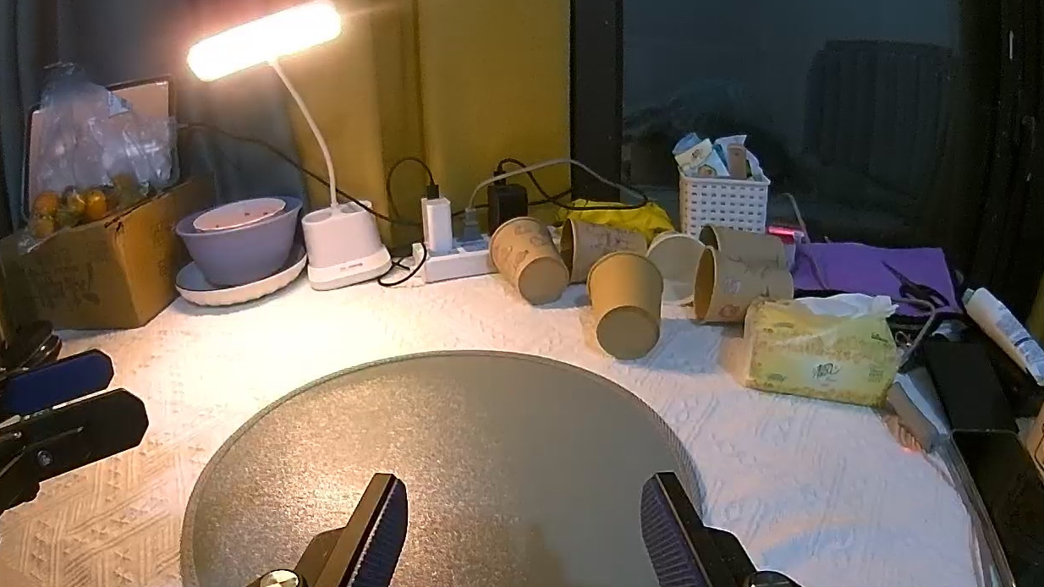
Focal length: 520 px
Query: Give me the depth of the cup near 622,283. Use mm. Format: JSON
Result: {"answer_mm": 416}
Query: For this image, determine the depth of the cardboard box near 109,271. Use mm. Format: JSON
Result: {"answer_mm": 437}
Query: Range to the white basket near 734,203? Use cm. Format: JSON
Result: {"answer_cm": 52.3}
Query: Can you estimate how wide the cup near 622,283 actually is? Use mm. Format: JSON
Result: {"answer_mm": 55}
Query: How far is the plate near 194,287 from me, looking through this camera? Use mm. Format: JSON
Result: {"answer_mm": 528}
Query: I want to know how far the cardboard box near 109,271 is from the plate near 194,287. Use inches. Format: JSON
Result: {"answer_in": 4.4}
